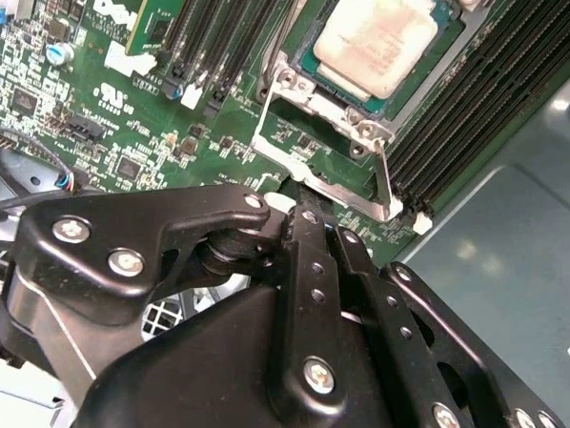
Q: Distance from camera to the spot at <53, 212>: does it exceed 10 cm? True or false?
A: false
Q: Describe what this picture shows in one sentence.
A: A black robotic gripper with silver screws reaches over a green computer motherboard, near a processor in its socket with an open metal retention frame and rows of dark memory slots on both sides.
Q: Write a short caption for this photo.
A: Robot gripper over a computer motherboard
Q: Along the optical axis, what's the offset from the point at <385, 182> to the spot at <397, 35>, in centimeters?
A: -3.2 cm
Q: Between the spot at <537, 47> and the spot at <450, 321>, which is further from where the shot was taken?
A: the spot at <537, 47>
